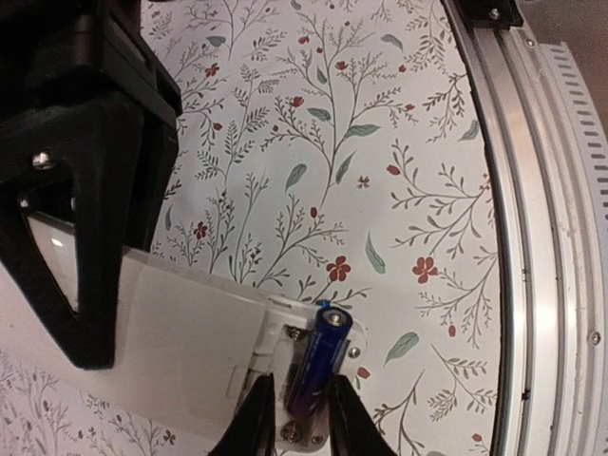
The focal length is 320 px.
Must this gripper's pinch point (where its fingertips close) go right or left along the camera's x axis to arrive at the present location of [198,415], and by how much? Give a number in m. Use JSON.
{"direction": "left", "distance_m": 0.034}

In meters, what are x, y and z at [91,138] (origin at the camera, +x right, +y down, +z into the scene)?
(-0.048, -0.020, 0.062)

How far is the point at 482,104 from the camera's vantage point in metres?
0.24

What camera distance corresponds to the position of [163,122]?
0.10 meters

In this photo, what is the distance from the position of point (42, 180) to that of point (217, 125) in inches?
9.46

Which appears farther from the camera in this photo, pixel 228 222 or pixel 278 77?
pixel 278 77

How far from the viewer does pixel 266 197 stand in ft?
0.87

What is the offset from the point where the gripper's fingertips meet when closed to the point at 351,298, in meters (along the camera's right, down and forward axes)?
(0.036, 0.002, 0.135)

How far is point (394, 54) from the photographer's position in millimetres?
270

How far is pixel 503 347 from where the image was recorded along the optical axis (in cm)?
19.1

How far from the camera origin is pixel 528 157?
0.22 metres

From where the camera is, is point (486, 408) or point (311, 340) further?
point (486, 408)

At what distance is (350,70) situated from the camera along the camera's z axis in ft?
0.91

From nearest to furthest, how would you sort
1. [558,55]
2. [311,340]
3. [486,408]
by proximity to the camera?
[311,340]
[486,408]
[558,55]

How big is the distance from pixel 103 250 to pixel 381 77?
0.881 ft

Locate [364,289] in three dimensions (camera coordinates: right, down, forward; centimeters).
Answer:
(4.5, 4.8, 22.7)

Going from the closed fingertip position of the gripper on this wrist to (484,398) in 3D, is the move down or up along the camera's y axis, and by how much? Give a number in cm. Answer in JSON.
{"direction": "down", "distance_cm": 7.4}

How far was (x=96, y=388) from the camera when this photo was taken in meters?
0.08

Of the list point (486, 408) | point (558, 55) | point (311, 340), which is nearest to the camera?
point (311, 340)

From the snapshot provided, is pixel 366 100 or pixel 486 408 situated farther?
pixel 366 100

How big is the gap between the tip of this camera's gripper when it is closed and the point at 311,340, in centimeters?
2.0

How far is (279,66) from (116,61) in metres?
0.26

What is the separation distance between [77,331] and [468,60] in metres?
0.34

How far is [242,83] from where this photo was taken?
0.994 ft

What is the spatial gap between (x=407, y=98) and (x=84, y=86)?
255 millimetres

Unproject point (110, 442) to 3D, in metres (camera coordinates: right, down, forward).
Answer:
(-0.198, 0.228, 0.243)

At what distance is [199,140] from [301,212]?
5.10 inches
